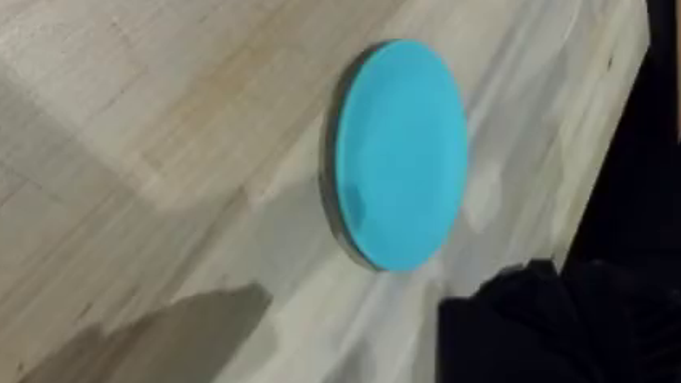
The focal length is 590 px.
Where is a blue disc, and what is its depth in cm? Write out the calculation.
Location: (401, 137)
Edges: (401, 41), (401, 269)
Span in pixels = 269 - 41 = 228 px
Actual span: about 11.3 cm
Distance from the camera = focal length * actual span / span in pixels = 590 * 11.3 / 228 = 29.2 cm
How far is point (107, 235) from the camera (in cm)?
17.6
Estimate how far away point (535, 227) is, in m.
0.474
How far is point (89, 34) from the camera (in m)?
0.165
